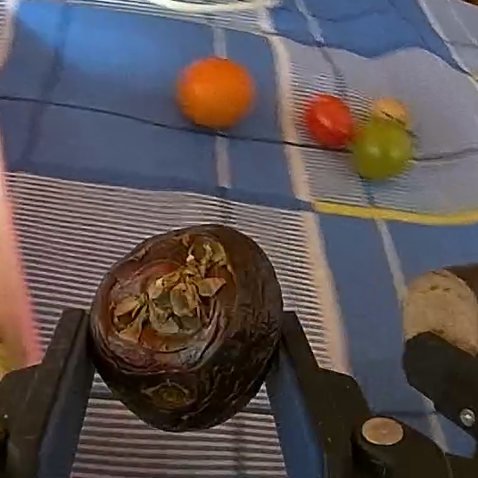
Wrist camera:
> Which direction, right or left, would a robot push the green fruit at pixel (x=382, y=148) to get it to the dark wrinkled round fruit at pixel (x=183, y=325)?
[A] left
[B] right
[A]
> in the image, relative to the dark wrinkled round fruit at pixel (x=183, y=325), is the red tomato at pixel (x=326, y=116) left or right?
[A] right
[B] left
[A]
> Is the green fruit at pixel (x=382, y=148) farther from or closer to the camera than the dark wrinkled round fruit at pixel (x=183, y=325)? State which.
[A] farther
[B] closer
[A]
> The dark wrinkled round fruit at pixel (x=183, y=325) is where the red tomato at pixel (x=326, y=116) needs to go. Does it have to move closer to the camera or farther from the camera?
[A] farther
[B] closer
[B]
